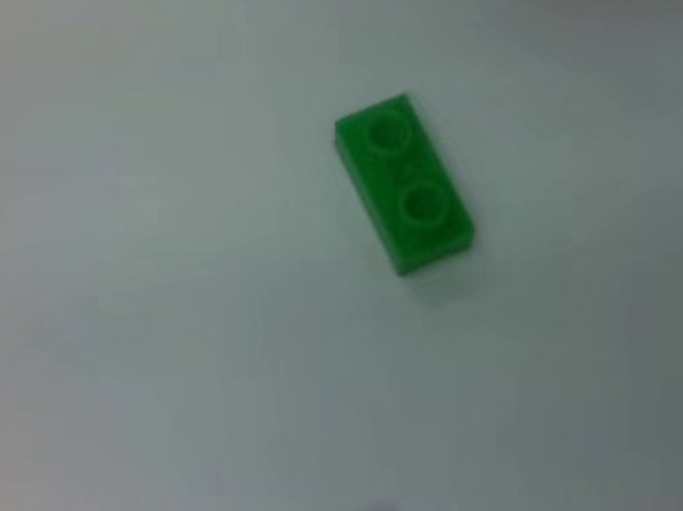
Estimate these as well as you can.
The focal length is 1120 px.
the camera and point (613, 502) more than 470 mm apart?
no

Nearer to camera: point (335, 489), or point (461, 32)?
point (335, 489)

So how far away from us is point (430, 461) in this picture (millimetres)? Number only.
200

How much distance separates the camera from point (213, 206) (millimetres)? Number only.
215

